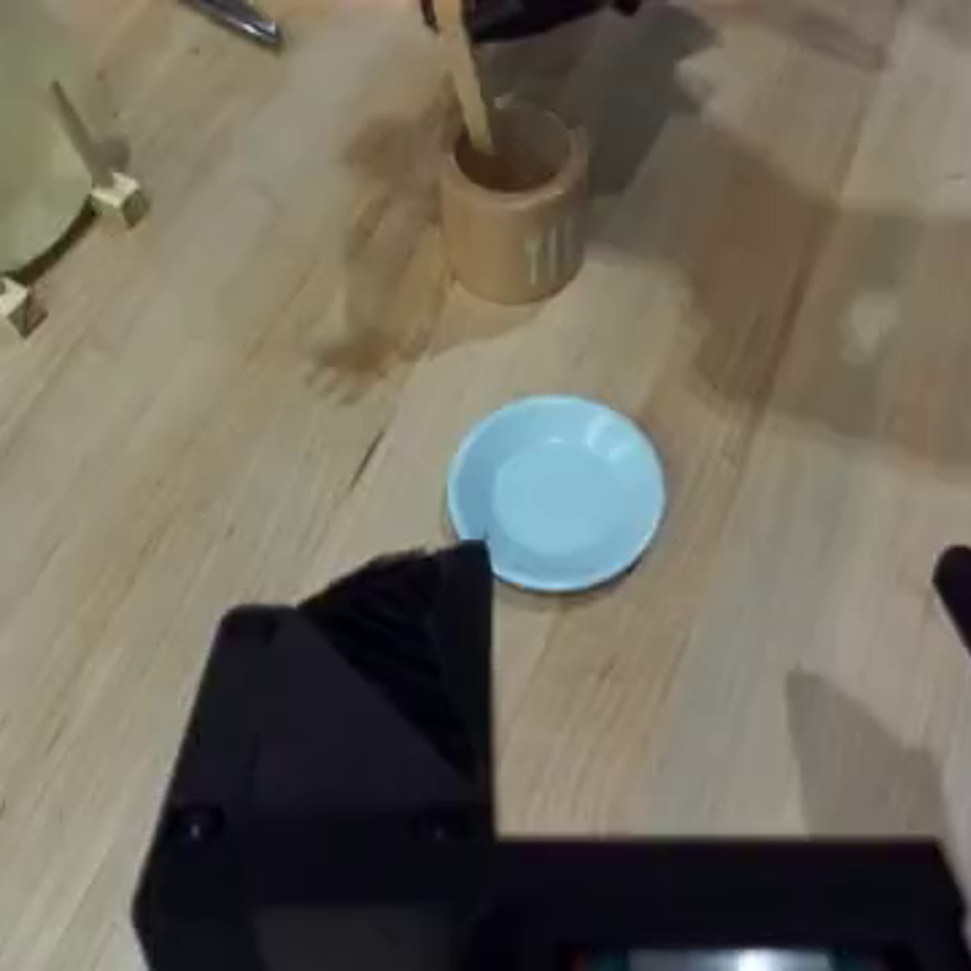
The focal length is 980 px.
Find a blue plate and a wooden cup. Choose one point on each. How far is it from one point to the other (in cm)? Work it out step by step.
Blue plate: at (559, 470), depth ≈ 36.8 cm
Wooden cup: at (492, 254), depth ≈ 38.4 cm
Difference across the image ≈ 8.8 cm
Depth difference = 38.4 - 36.8 = 1.6 cm
Distance = sqrt(difference across the image^2 + depth difference^2) = sqrt(8.8^2 + 1.6^2) = 8.9 cm
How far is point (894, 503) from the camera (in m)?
0.362
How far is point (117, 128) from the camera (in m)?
0.462
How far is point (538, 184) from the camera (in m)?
0.398
